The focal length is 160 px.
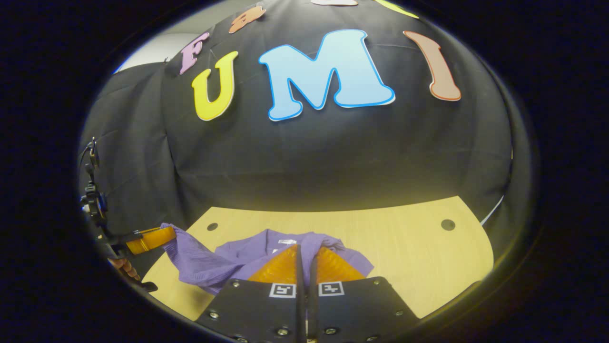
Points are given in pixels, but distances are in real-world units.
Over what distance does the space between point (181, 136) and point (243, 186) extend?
0.472 meters

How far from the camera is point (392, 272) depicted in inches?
8.46

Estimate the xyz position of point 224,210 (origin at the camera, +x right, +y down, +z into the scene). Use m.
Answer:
(-0.357, 0.174, 0.593)

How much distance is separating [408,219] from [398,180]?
0.439ft

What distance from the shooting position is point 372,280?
0.204 ft

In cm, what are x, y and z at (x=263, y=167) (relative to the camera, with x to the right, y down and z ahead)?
(-13.6, -3.0, 47.8)

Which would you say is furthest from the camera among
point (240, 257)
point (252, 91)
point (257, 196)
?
point (257, 196)

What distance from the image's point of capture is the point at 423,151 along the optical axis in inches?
12.42

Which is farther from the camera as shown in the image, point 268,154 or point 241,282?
point 268,154

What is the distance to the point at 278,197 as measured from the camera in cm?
51.4

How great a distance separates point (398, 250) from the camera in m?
0.265

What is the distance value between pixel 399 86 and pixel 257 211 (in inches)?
25.50

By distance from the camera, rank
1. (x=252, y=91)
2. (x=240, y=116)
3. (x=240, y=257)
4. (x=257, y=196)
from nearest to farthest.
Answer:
(x=240, y=257)
(x=252, y=91)
(x=240, y=116)
(x=257, y=196)

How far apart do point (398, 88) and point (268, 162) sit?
0.441 metres

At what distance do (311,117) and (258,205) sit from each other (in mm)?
412

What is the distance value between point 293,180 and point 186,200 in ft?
2.770

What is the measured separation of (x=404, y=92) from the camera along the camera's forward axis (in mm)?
253

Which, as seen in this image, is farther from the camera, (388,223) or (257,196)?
(257,196)

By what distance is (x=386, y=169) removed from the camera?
14.57 inches

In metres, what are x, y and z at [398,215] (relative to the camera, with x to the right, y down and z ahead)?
(0.275, 0.133, 0.373)

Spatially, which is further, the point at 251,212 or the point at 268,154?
the point at 251,212

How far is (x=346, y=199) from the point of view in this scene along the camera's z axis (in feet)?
1.471

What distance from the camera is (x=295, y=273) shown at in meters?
0.084
